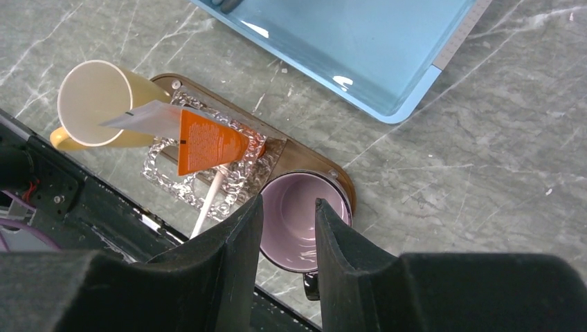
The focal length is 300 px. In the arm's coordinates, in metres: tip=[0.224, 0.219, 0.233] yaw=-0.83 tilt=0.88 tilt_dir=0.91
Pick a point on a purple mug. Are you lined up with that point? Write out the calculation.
Purple mug: at (290, 193)
Going straight down, the gripper lands at: (330, 179)
Error right in the image ≈ -0.043 m
Error up in the image ≈ -0.014 m
Image right, in the arm's axes = (cos(yaw), sin(yaw)) = (cos(-0.83), sin(-0.83)) = (0.675, -0.738)
Image up, in the arm's axes = (-sin(yaw), cos(yaw)) = (0.738, 0.675)
Move = error right × image right + error up × image up = -0.043 × (0.675, -0.738) + (-0.014) × (0.738, 0.675) = (-0.039, 0.022) m
Goal = tip + move = (0.224, 0.219) + (-0.039, 0.022) = (0.185, 0.241) m
Distance to move = √((-0.039)² + 0.022²) = 0.045 m
Lined up (within 0.02 m)? 0.045 ≥ 0.02, so no
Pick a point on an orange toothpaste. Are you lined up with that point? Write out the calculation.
Orange toothpaste: at (212, 144)
Going straight down, the gripper lands at: (330, 179)
Error right in the image ≈ -0.080 m
Error up in the image ≈ 0.034 m
Image right, in the arm's axes = (cos(yaw), sin(yaw)) = (cos(-0.83), sin(-0.83)) = (0.675, -0.738)
Image up, in the arm's axes = (-sin(yaw), cos(yaw)) = (0.738, 0.675)
Move = error right × image right + error up × image up = -0.080 × (0.675, -0.738) + 0.034 × (0.738, 0.675) = (-0.029, 0.082) m
Goal = tip + move = (0.224, 0.219) + (-0.029, 0.082) = (0.195, 0.301) m
Distance to move = √((-0.029)² + 0.082²) = 0.087 m
Lined up (within 0.02 m)? 0.087 ≥ 0.02, so no
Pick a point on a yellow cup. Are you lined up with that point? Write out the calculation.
Yellow cup: at (102, 90)
Going straight down, the gripper lands at: (330, 179)
Error right in the image ≈ -0.229 m
Error up in the image ≈ 0.095 m
Image right, in the arm's axes = (cos(yaw), sin(yaw)) = (cos(-0.83), sin(-0.83)) = (0.675, -0.738)
Image up, in the arm's axes = (-sin(yaw), cos(yaw)) = (0.738, 0.675)
Move = error right × image right + error up × image up = -0.229 × (0.675, -0.738) + 0.095 × (0.738, 0.675) = (-0.084, 0.233) m
Goal = tip + move = (0.224, 0.219) + (-0.084, 0.233) = (0.140, 0.452) m
Distance to move = √((-0.084)² + 0.233²) = 0.248 m
Lined up (within 0.02 m)? 0.248 ≥ 0.02, so no
